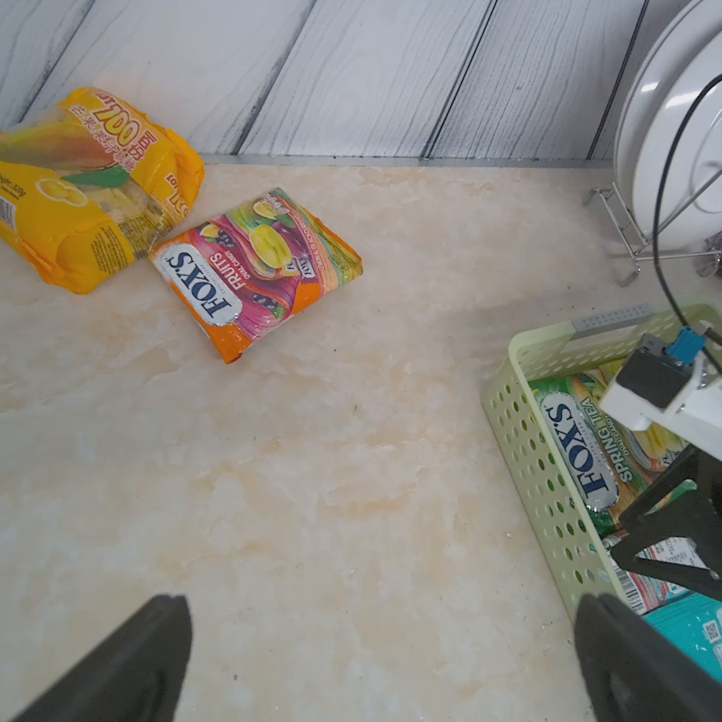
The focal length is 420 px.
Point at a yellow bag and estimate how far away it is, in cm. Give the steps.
Location: (81, 182)
Edge pixels: (15, 249), (138, 111)
Size in pixels = √((138 - 15)² + (249 - 111)²) = 185 px
Physical size ≈ 15.7 cm
Depth = focal length · physical size / size in pixels = 420 · 15.7 / 185 = 35.6 cm
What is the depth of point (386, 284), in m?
0.426
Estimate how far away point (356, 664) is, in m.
0.286
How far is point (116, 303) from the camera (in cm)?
37.4
